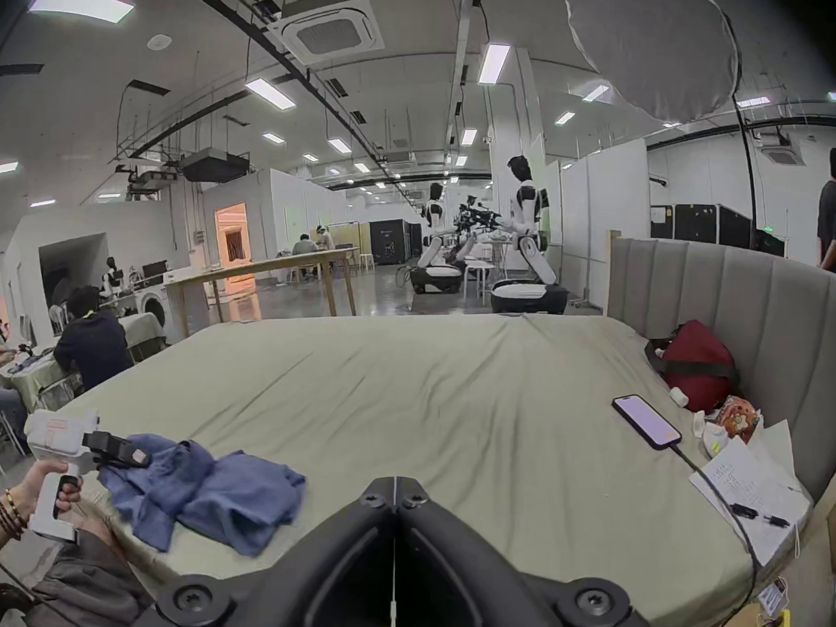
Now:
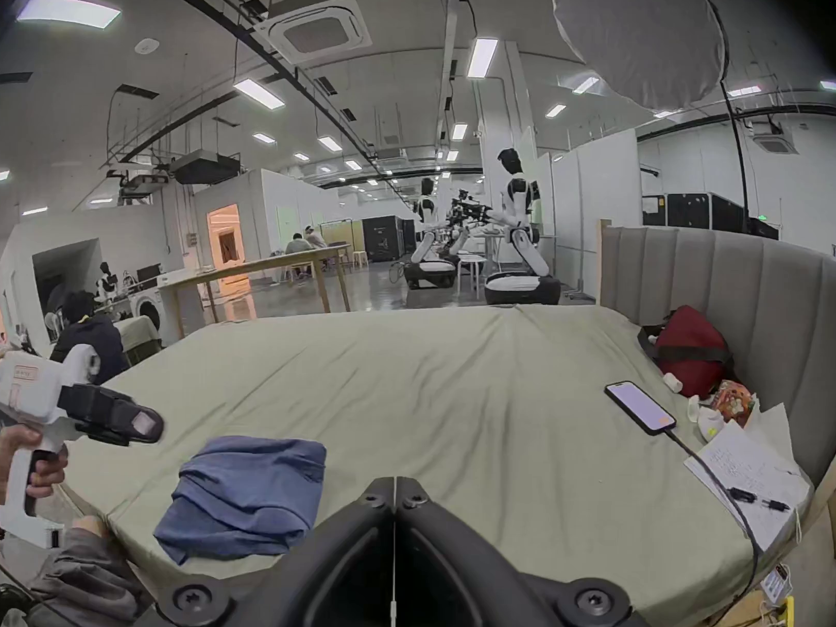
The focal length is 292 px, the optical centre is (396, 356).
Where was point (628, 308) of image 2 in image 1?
[636, 320]
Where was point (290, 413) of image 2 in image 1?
[297, 419]
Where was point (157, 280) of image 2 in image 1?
[163, 277]
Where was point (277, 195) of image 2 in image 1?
[286, 195]
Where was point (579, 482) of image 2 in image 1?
[586, 496]
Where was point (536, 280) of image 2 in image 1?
[543, 288]
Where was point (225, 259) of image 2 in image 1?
[232, 258]
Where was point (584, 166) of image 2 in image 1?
[593, 174]
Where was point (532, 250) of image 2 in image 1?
[539, 258]
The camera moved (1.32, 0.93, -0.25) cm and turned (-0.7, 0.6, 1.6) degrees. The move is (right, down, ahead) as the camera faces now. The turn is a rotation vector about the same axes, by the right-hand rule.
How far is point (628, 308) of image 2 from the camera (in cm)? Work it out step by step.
Match in image 1: (636, 320)
Lens distortion: too large to triangulate
Depth ≈ 82.6 cm
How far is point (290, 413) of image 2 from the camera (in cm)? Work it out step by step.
Match in image 1: (297, 419)
Lens distortion: small
Without the rotation = (297, 419) rotated by (0.7, -0.6, -1.6) degrees = (296, 418)
Shift in x = 296 − 290 = 6 px, too small to triangulate
Depth ≈ 54.5 cm
